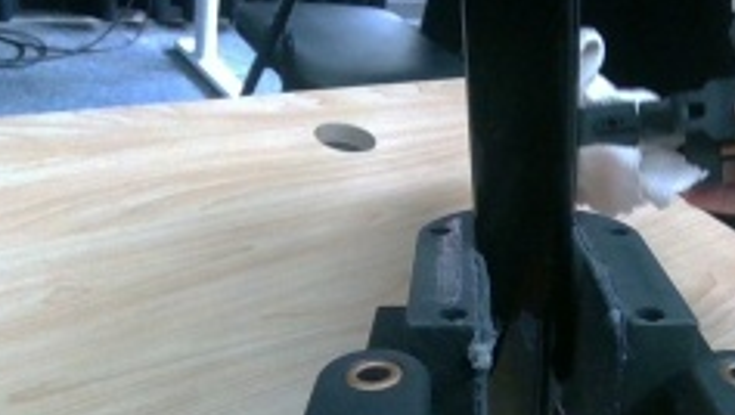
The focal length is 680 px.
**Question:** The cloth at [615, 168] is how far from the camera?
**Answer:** 36.4cm

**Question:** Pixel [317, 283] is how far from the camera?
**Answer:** 39.3cm

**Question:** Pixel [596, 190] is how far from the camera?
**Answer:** 37.3cm

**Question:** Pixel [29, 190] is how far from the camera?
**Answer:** 42.2cm

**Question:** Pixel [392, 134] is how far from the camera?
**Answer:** 57.6cm

